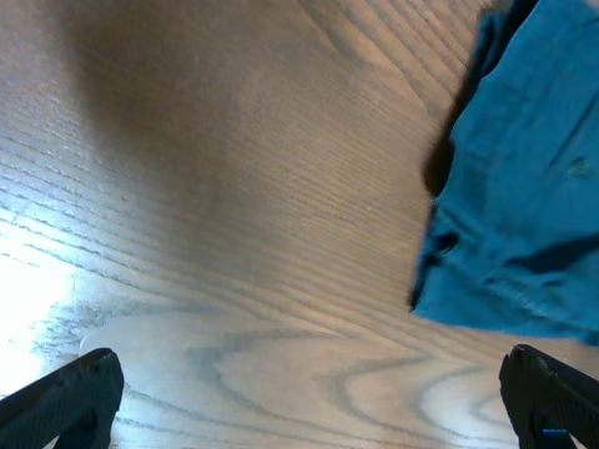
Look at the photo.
- You're trying to reach the cloth at <579, 135>. Move left or right?
- Right, no doubt.
- Measured only along the gripper's pointing direction, how far away from the fingertips is the cloth at <579, 135> (centimetres)?
- Around 31.9 centimetres forward.
